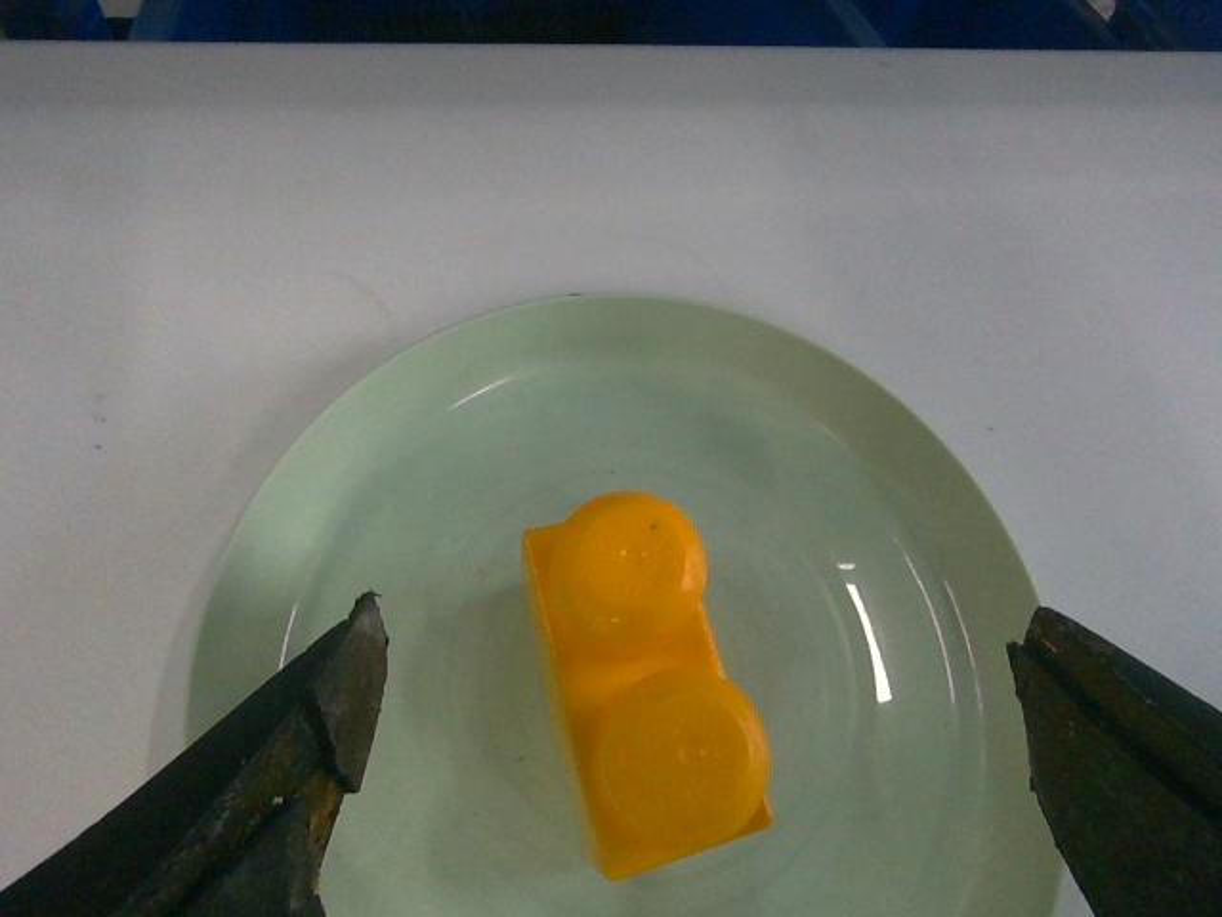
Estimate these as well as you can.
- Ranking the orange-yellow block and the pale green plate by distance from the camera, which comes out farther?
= pale green plate
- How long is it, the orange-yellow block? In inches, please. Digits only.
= 2.2
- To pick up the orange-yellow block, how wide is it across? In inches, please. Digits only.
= 1.1
